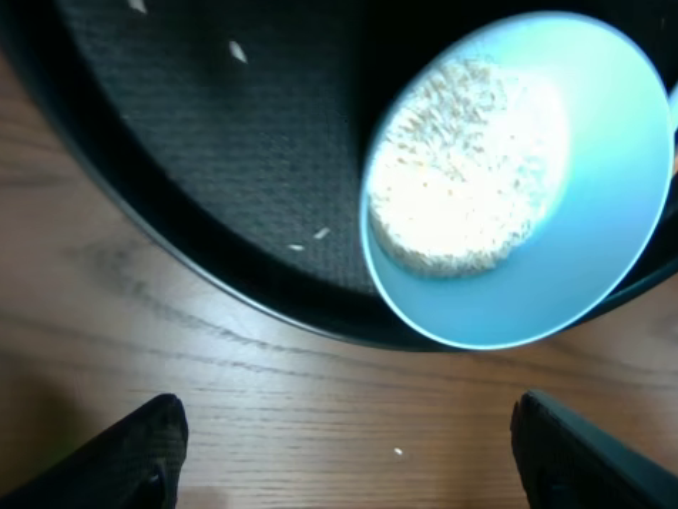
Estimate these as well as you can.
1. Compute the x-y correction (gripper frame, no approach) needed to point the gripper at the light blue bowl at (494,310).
6.4 cm right / 4.0 cm down
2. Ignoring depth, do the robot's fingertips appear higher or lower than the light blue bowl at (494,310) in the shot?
lower
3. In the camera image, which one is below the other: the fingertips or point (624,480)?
point (624,480)
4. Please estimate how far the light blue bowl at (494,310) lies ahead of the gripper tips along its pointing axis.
10.1 cm
